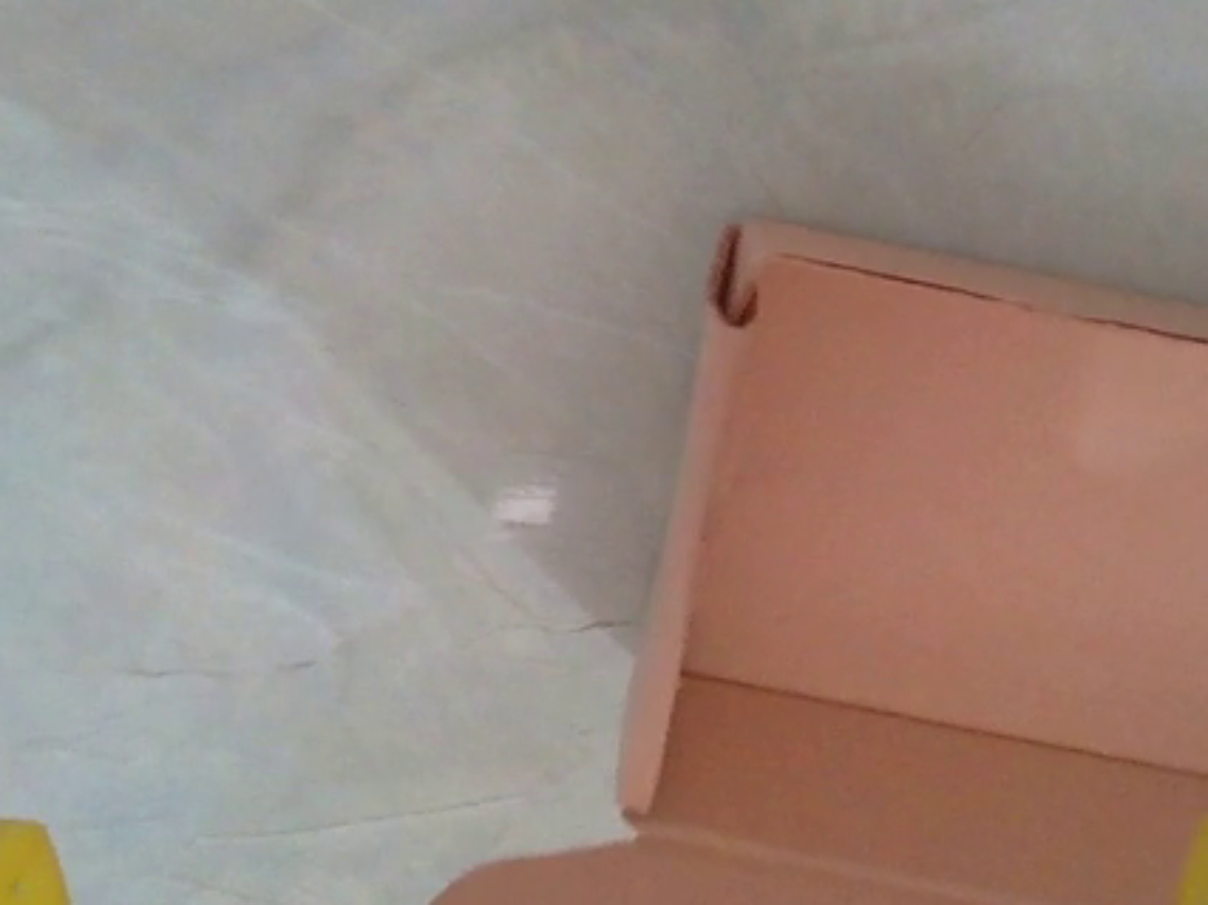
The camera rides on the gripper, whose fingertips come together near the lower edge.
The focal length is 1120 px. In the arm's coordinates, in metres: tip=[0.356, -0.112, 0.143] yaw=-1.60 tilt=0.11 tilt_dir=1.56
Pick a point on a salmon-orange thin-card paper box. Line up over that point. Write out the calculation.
Salmon-orange thin-card paper box: pixel (1053, 571)
Spot straight below the gripper: (690, 346)
Error right in the image ≈ 0.072 m
Error up in the image ≈ -0.044 m
Image right, in the arm's axes = (cos(yaw), sin(yaw)) = (cos(-1.60), sin(-1.60)) = (-0.029, -1.000)
Image up, in the arm's axes = (-sin(yaw), cos(yaw)) = (1.000, -0.029)
Move = error right × image right + error up × image up = 0.072 × (-0.029, -1.000) + (-0.044) × (1.000, -0.029) = (-0.046, -0.071) m
Goal = tip + move = (0.356, -0.112) + (-0.046, -0.071) = (0.310, -0.183) m
Distance to move = √((-0.046)² + (-0.071)²) = 0.085 m
Lined up to begin with (within 0.02 m)? 0.085 ≥ 0.02, so no
